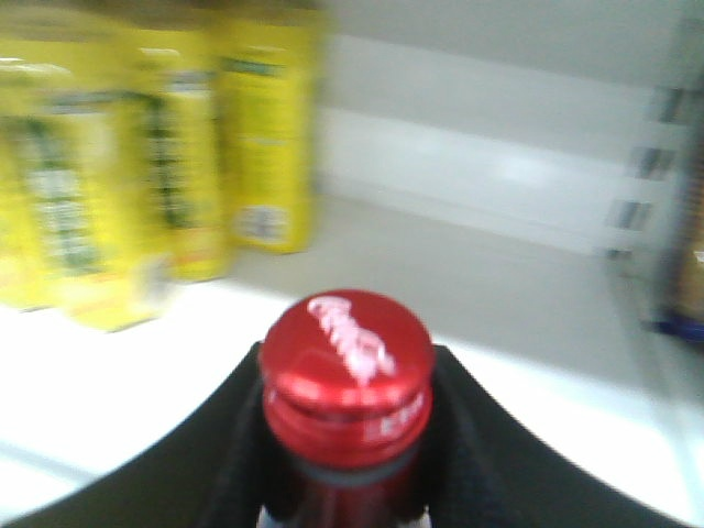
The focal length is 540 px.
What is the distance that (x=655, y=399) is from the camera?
0.36m

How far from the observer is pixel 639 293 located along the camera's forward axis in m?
0.47

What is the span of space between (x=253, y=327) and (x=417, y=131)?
23.8cm

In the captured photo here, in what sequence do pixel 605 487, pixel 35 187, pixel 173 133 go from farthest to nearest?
pixel 173 133
pixel 35 187
pixel 605 487

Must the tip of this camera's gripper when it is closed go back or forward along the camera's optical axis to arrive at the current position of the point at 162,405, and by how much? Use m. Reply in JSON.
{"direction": "forward", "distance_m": 0.184}

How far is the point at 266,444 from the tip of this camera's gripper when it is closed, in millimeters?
43

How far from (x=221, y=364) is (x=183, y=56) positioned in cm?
18.5

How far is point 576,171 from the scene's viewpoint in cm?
47.7

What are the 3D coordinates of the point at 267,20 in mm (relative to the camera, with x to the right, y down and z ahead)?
(-56, -150, 361)

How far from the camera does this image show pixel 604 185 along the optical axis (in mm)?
477

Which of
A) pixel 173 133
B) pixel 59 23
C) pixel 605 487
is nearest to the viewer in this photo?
pixel 605 487

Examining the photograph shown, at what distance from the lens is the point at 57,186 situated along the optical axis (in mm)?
292

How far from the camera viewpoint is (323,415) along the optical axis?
0.240 feet

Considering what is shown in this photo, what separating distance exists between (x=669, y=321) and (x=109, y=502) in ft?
1.39

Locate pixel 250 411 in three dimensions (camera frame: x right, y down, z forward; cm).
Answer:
(-1.6, 2.5, 8.3)

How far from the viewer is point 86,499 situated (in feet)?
0.21

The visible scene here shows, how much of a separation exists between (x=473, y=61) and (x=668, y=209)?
0.21 metres

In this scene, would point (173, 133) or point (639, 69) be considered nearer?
point (173, 133)

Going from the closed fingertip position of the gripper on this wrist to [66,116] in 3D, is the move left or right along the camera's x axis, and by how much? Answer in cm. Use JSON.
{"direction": "left", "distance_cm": 14.1}

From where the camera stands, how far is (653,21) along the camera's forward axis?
1.344 ft

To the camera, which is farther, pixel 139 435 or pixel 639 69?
pixel 639 69

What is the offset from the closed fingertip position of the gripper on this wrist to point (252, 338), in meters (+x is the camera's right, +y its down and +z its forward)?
(-0.066, 0.030, 0.240)

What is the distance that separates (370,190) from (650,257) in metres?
0.26

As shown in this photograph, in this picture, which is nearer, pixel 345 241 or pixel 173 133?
pixel 173 133

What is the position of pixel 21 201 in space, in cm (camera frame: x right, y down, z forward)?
(-18.2, -2.5, 30.2)

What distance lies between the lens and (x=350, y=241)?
47.9cm
